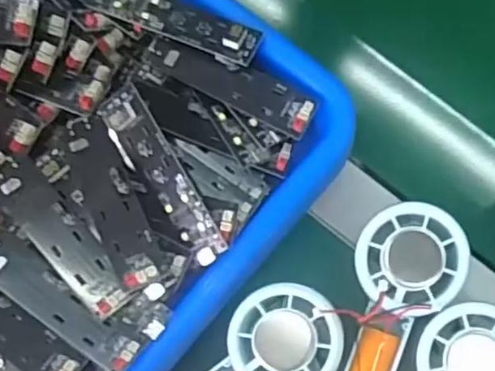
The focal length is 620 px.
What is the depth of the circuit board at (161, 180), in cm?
30.5
